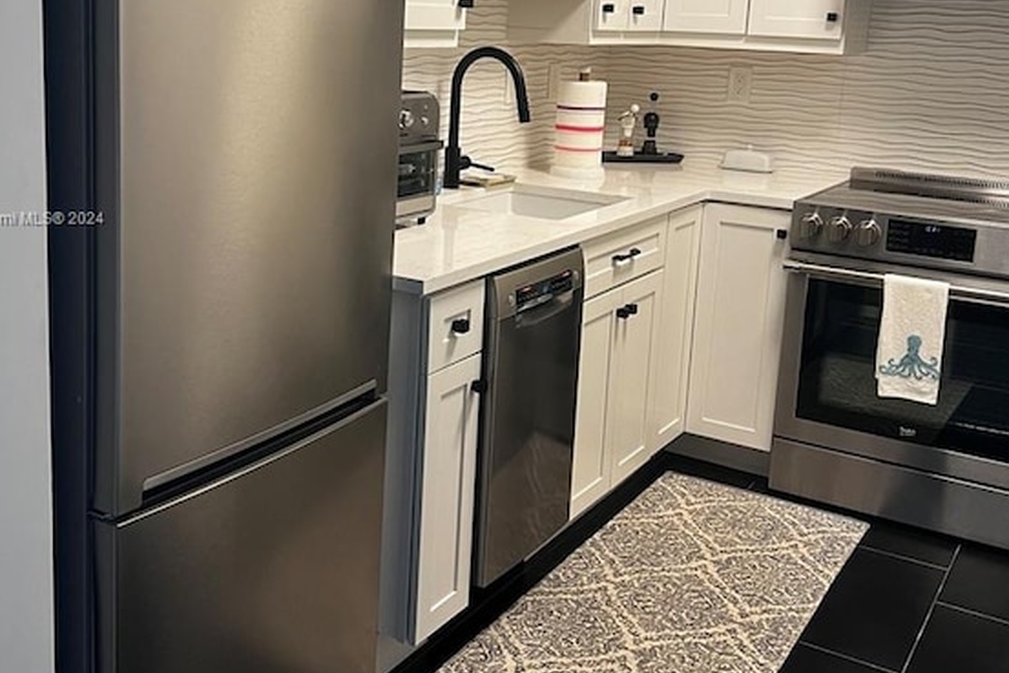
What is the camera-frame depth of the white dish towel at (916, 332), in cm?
321.9
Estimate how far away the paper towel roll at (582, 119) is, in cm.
369.1
